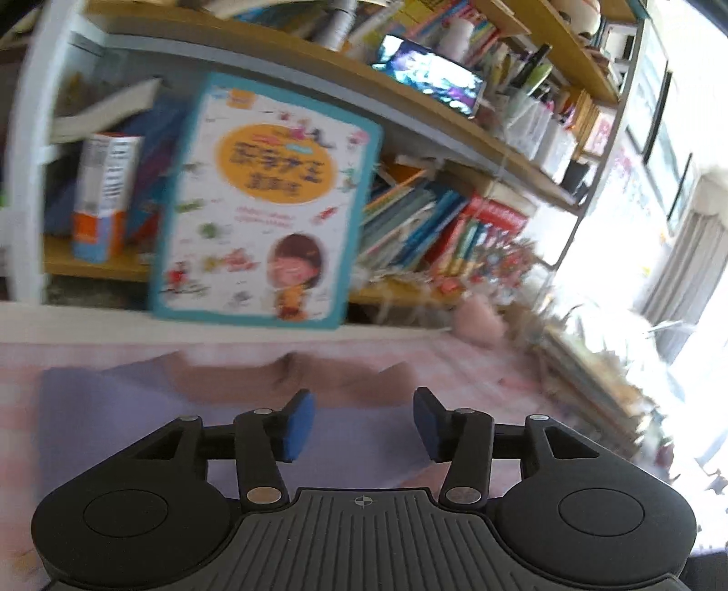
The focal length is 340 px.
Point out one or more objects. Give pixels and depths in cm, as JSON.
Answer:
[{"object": "sweater", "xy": [136, 408], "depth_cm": 21.5}]

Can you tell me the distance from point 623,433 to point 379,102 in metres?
0.650

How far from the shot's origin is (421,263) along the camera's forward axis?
2.033 ft

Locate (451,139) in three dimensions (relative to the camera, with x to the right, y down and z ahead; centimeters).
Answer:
(15.1, -30.5, 52.8)

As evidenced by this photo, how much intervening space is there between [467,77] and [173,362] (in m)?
0.495

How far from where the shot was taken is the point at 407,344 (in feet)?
1.630

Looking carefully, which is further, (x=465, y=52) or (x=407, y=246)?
(x=407, y=246)

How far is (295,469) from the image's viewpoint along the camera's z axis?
228mm

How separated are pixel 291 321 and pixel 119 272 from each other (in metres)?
0.223

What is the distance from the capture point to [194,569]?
0.037m

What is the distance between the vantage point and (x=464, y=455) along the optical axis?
0.245ft

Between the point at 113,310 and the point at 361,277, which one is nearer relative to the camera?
the point at 113,310

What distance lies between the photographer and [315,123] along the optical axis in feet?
1.188

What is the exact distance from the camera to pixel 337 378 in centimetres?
33.5

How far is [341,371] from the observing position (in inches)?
13.47

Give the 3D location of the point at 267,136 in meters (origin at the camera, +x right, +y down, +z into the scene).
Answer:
(-0.111, -0.201, 0.339)

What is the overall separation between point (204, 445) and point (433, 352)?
0.446m

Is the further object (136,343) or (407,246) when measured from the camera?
(407,246)
